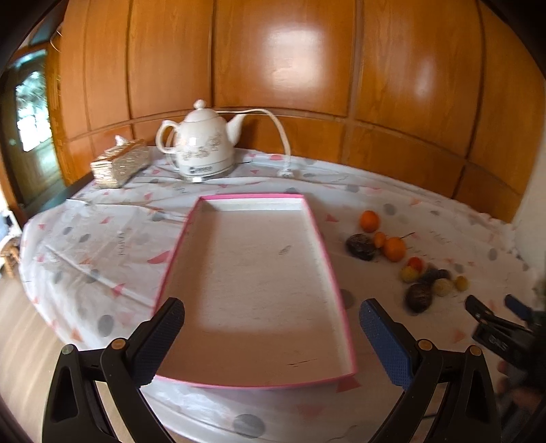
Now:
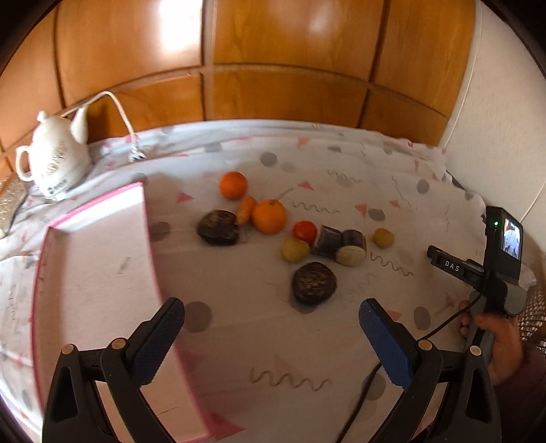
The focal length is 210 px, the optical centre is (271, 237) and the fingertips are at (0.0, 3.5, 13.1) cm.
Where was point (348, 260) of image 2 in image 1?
[441, 290]
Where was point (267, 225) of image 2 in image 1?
[393, 254]
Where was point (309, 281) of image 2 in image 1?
[419, 292]
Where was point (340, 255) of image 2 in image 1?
[436, 285]
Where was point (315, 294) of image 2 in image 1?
[421, 302]
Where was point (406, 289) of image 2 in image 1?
[473, 322]
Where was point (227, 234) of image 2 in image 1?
[369, 252]
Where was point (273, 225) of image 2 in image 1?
[397, 255]
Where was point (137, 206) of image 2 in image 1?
[299, 212]
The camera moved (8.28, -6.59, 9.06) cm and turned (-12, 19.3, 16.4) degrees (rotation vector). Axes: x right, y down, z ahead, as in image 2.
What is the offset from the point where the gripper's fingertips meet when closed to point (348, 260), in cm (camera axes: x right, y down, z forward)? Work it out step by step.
In image 1: (441, 290)
Lens distortion: significant, but it mostly cancels in the depth
Corrected for the turn = (441, 290) rotated by (12, -19.3, -16.4) degrees = (346, 208)
Parallax in y = 208 - 260 = -52 px
Pixels from centre = 208 - 237 = -29 px
Depth = (focal length · move down - pixels from centre · move ahead) / parallax = (210 · (-6.59) - (-29) · 9.06) / (-52) = (-1383.9 - (-262.74)) / (-52) = -1121.16 / (-52) = 21.6 cm
Right of the camera ≈ 8.4 cm
Down from the camera ≈ 2.4 cm
From the fingertips = (right, down, depth) - fingertips = (8.4, 2.4, 21.6) - (0.0, 3.5, 13.1) = (8.4, -1.1, 8.5) cm
Would the fingertips close on that exact spot? no
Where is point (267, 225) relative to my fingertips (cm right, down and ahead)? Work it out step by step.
In image 1: (393, 254)
Lens distortion: too large to triangulate
Estimated depth ≈ 23.6 cm
Right of the camera = (x - centre x) · depth / focal length = (267 - 271) · 23.6 / 210 = -0.4 cm
Down from the camera = (y - centre y) · depth / focal length = (225 - 237) · 23.6 / 210 = -1.3 cm
From the fingertips = (right, down, depth) - fingertips = (-0.4, -1.3, 23.6) - (0.0, 3.5, 13.1) = (-0.4, -4.8, 10.5) cm
Would the fingertips close on that exact spot? no
